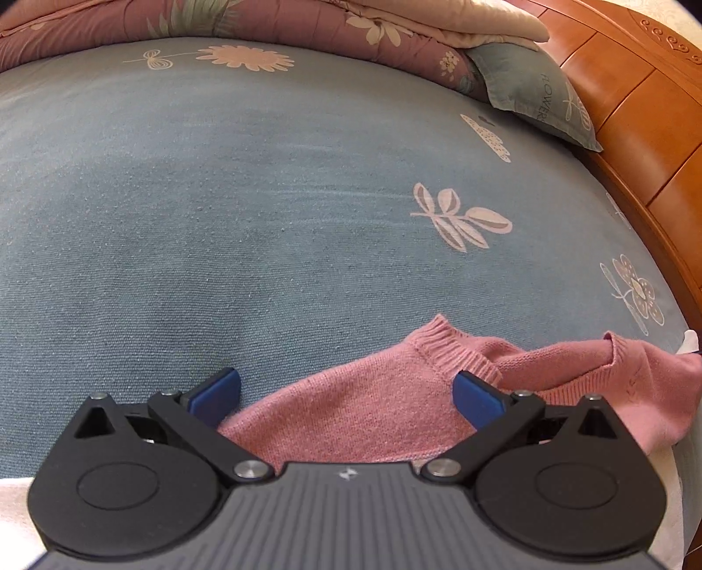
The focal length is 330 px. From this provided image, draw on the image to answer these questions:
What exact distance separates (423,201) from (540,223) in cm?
17.9

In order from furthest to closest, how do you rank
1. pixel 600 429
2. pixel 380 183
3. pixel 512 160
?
pixel 512 160
pixel 380 183
pixel 600 429

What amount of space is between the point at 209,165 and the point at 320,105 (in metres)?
0.177

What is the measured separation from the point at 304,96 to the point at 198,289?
288 mm

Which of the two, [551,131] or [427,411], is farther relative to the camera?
[551,131]

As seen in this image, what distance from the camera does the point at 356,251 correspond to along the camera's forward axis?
21.1cm

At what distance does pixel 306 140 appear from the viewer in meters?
0.268

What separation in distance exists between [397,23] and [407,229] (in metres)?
0.587

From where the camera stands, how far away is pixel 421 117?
39.6 centimetres

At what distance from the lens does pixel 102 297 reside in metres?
0.132

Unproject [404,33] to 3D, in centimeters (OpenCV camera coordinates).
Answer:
(11.7, -54.5, 50.7)

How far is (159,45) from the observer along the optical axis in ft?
1.137

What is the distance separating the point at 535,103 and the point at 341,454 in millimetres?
766

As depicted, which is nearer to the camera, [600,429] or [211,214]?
[600,429]

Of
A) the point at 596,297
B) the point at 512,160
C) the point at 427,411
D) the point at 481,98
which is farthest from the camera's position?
the point at 481,98

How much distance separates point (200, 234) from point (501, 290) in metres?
0.219

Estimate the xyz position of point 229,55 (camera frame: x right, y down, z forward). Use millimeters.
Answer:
(-174, -355, 360)

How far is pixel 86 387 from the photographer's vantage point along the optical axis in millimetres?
107

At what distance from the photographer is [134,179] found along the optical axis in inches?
7.02

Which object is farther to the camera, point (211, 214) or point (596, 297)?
point (596, 297)

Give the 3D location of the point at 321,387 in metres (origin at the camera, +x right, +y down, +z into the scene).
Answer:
(-0.012, 0.042, 0.146)

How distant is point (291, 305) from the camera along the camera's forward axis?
6.85 inches

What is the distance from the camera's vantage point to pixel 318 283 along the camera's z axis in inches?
7.39
